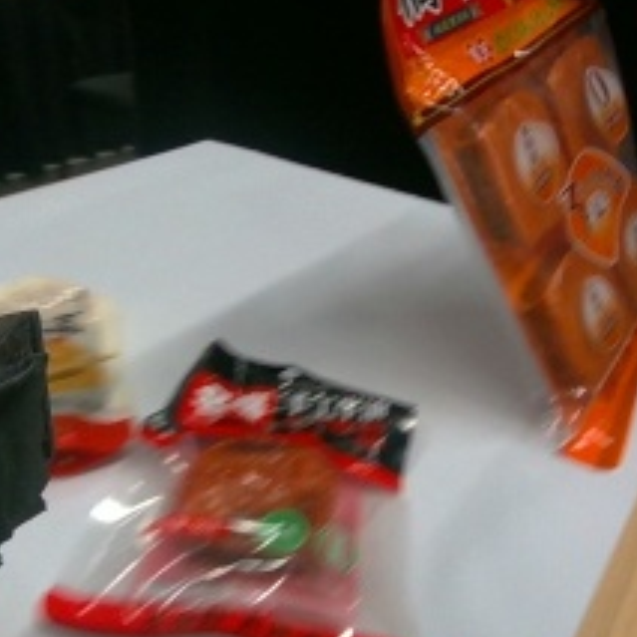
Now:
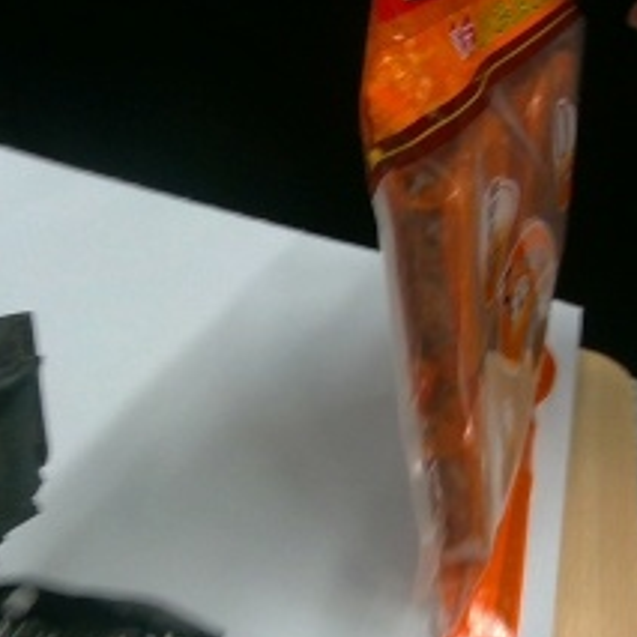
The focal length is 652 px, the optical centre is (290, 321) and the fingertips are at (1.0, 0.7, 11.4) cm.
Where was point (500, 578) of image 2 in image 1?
[613, 416]
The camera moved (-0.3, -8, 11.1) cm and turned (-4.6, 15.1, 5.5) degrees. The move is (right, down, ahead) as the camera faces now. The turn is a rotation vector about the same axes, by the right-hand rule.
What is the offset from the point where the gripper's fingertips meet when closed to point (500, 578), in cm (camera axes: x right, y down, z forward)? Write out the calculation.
Match in image 1: (613, 416)
Lens distortion: small
Without the rotation = (613, 416) rotated by (4.6, -15.1, -5.5) degrees = (423, 336)
Shift in y = 336 − 578 = -242 px
Pixels from centre = 336 − 321 = 15 px
Depth = (focal length × move down − pixels from centre × move ahead) / shift = (652 × (-8) − 15 × 11.1) / (-242) = (-5216 − 166.5) / (-242) = -5382.5 / (-242) = 22.2 cm
Right of the camera = (x − centre x) × depth / focal length = (500 − 290) × 22.2 / 652 = 7.2 cm
Down from the camera = (y − centre y) × depth / focal length = (578 − 321) × 22.2 / 652 = 8.8 cm
From the fingertips = (right, down, depth) − fingertips = (7.2, 8.8, 22.2) − (1.0, 0.7, 11.4) = (6.2, 8.1, 10.8) cm
Between the fingers? no
